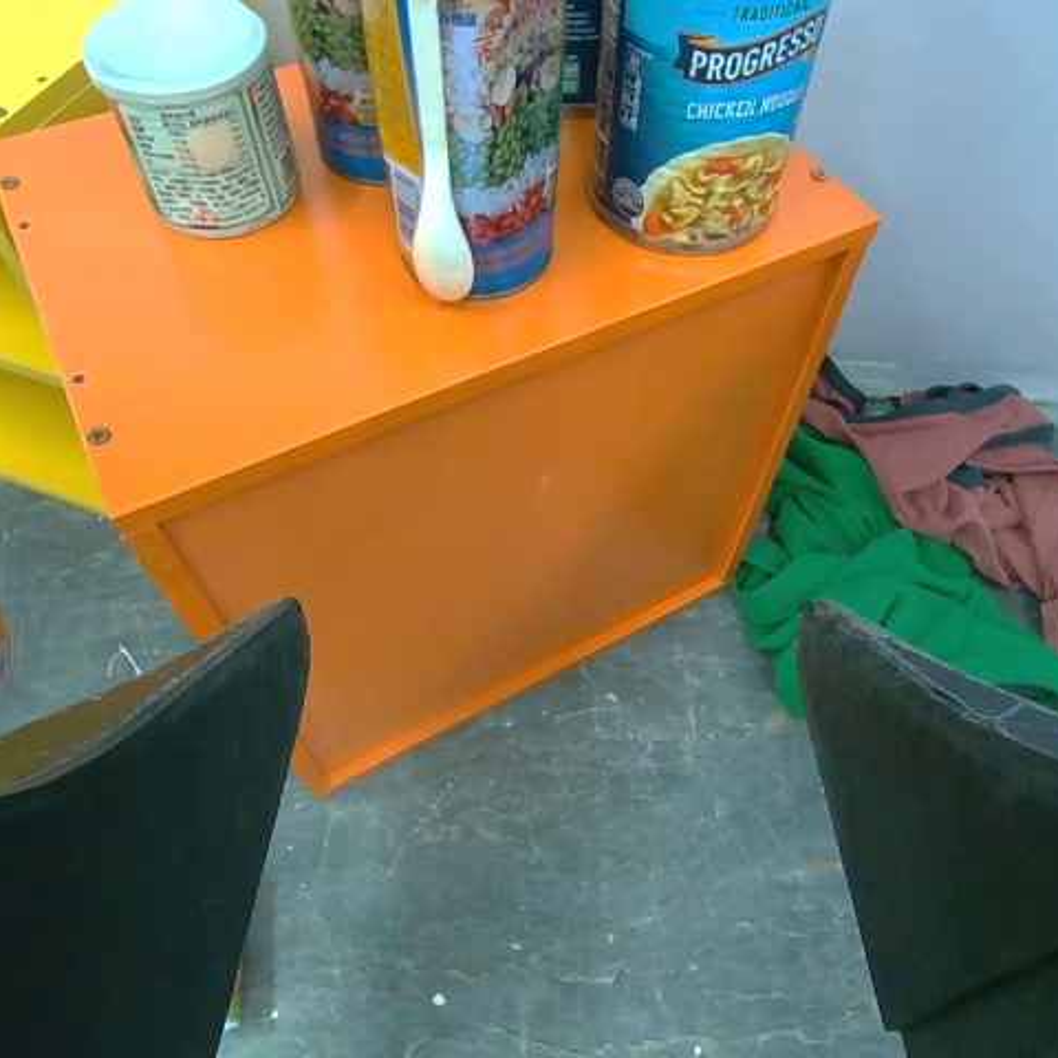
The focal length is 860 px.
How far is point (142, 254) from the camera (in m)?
0.359
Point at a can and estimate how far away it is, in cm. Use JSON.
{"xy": [704, 78], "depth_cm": 30.4}
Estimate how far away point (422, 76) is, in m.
0.268
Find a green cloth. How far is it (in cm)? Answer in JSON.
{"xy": [836, 545], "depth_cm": 65.5}
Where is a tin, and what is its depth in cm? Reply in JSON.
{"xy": [318, 34], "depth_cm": 33.5}
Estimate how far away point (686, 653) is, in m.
0.647
